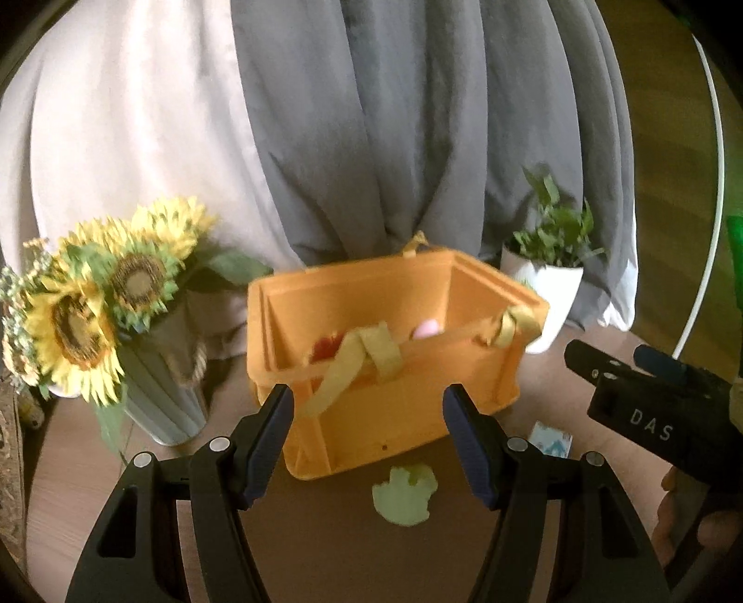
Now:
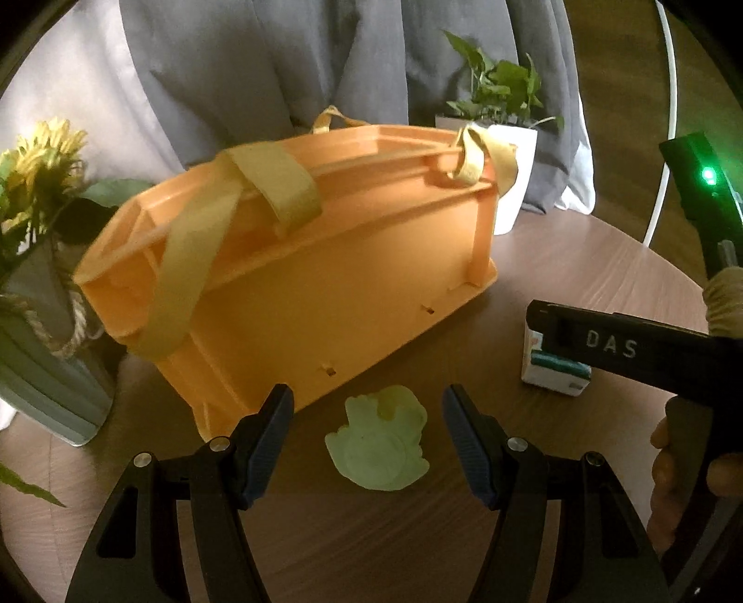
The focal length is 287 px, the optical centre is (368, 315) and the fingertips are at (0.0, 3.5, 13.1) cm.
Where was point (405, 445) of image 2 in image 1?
[420, 500]
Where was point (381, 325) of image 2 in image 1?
[423, 422]
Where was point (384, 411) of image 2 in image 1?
[412, 480]
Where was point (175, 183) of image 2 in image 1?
[290, 279]
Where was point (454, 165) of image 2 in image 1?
[493, 336]
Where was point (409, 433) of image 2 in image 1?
[424, 494]
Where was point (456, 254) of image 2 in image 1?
[487, 380]
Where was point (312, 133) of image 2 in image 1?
[402, 255]
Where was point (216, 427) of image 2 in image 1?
[300, 468]
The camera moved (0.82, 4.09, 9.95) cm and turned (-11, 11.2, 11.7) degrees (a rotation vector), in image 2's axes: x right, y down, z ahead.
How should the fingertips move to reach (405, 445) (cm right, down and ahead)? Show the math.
Match in image 1: (420, 500)
Lens distortion: too large to triangulate
Depth by eye ≈ 13.2 cm
Right of the camera ≈ 1.8 cm
Down from the camera ≈ 6.5 cm
Offset = (right, down, depth) − fingertips = (1.8, 6.5, 13.2) − (0.0, 3.5, 13.1) = (1.8, 3.0, 0.1) cm
Between the fingers? no
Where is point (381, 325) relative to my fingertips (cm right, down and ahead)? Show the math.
Match in image 1: (423, 422)
Lens distortion: too large to triangulate
Depth by eye ≈ 20.7 cm
Right of the camera = (x − centre x) × depth / focal length = (381 − 368) × 20.7 / 287 = 0.9 cm
Down from the camera = (y − centre y) × depth / focal length = (325 − 315) × 20.7 / 287 = 0.7 cm
Offset = (right, down, depth) − fingertips = (0.9, 0.7, 20.7) − (0.0, 3.5, 13.1) = (0.9, -2.8, 7.6) cm
Between the fingers? no
